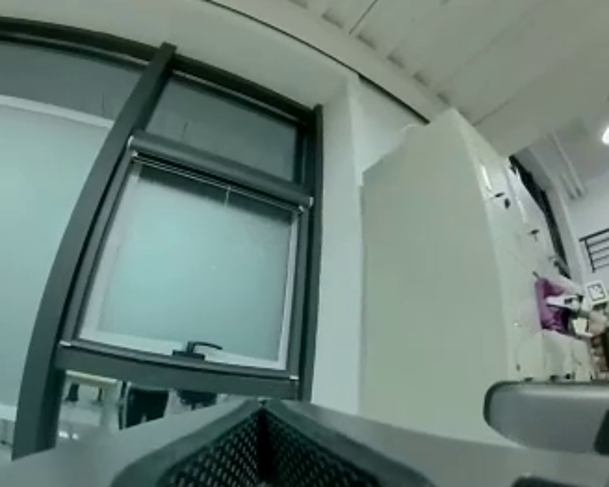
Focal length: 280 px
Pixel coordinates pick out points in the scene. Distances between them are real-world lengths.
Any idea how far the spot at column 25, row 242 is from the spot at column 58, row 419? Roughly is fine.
616 mm
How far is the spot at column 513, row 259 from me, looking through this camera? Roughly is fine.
632 mm
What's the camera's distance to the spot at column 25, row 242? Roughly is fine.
678 mm
